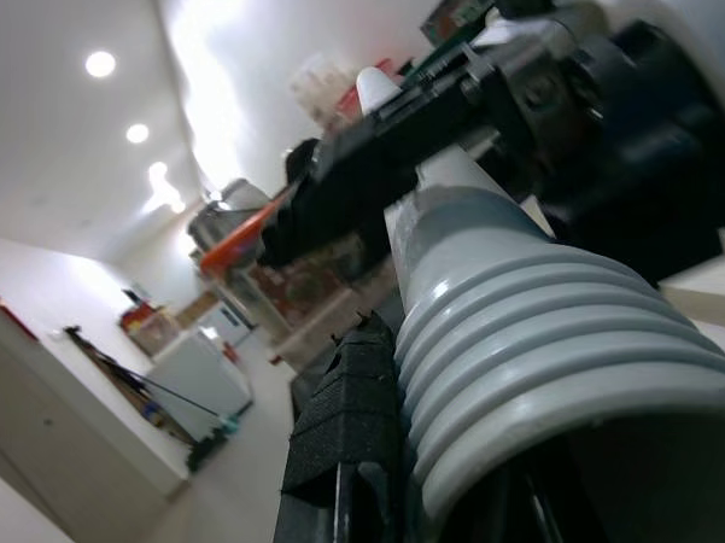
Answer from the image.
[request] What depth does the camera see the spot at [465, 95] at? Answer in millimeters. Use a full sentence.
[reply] Seen from the camera, the spot at [465, 95] lies at a depth of 115 mm.
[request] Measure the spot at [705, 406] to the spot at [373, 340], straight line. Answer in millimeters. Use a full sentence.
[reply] Between the spot at [705, 406] and the spot at [373, 340], the distance is 47 mm.
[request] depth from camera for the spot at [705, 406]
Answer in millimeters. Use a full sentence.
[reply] The estimated depth of the spot at [705, 406] from the camera is 53 mm.
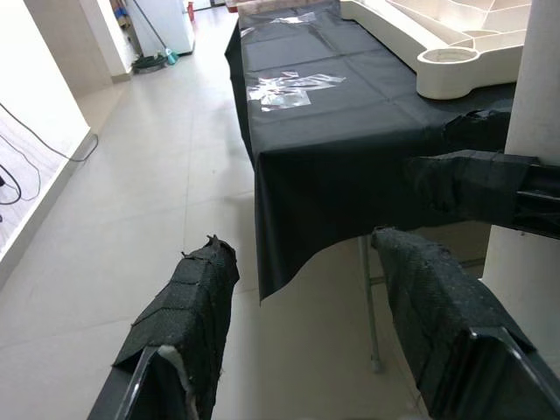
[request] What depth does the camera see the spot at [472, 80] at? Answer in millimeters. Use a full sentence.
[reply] Seen from the camera, the spot at [472, 80] lies at a depth of 345 mm.
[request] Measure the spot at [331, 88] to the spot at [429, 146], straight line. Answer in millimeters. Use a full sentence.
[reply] Between the spot at [331, 88] and the spot at [429, 146], the distance is 175 mm.
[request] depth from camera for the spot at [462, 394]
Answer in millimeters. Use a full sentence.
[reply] The estimated depth of the spot at [462, 394] from the camera is 64 mm.
